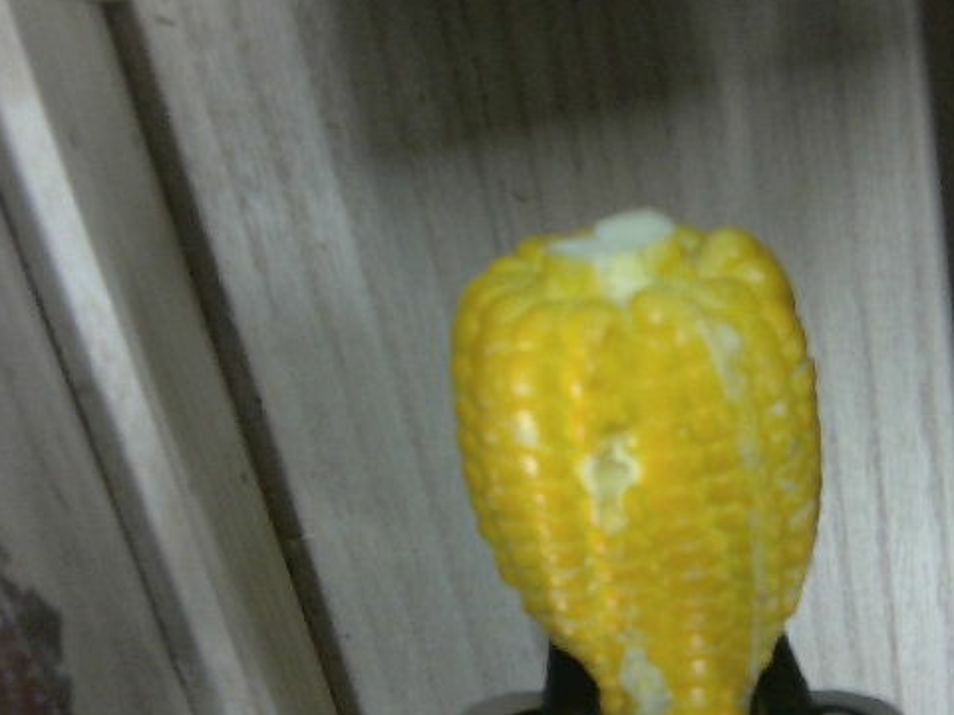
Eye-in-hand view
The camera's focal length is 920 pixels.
I need to point straight at the corn at (635, 374). How much left/right, how much up/down? Answer in millimetres. Leave out the unit. Count right and down as positive. Answer: [-7, -57]
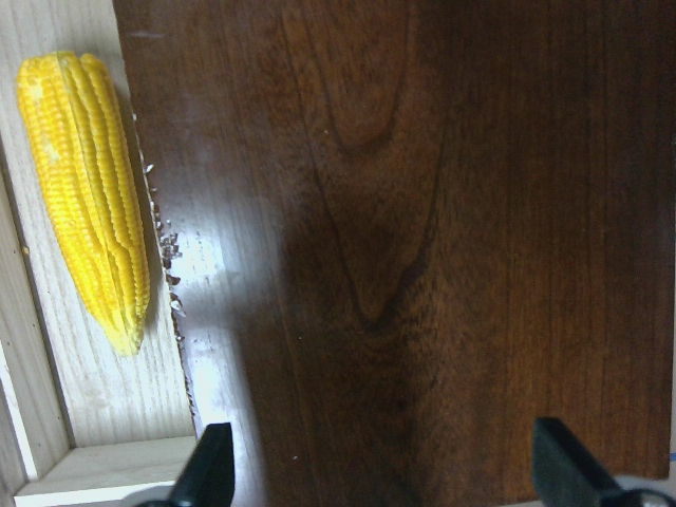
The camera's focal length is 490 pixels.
I need to point straight at the corn at (69, 108). How much left/right, how much up/down? Answer in millimetres. Leave out the unit. Use signs: + is right and down. Answer: [-160, -124]
